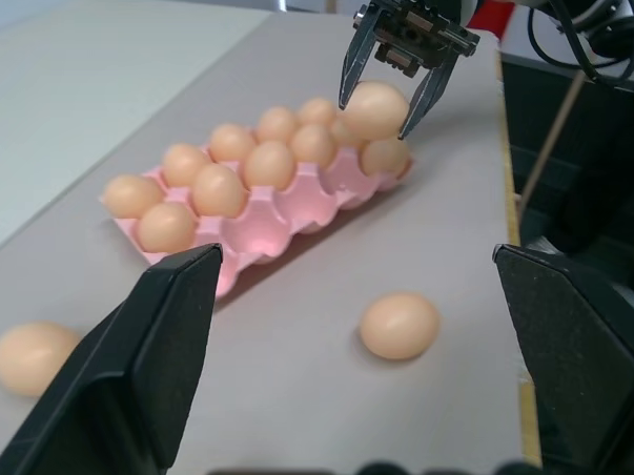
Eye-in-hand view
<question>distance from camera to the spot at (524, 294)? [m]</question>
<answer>Estimated at 0.091 m.</answer>
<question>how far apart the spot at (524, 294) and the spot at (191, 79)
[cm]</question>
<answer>I get 53.4 cm.</answer>
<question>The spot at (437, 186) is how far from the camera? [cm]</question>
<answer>37.4 cm from the camera.</answer>
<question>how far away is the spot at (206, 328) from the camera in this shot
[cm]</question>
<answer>Somewhere near 9.0 cm.</answer>
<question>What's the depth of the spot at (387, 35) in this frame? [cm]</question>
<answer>Somewhere near 32.0 cm.</answer>
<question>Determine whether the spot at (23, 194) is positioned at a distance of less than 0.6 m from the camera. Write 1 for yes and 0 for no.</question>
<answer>1</answer>
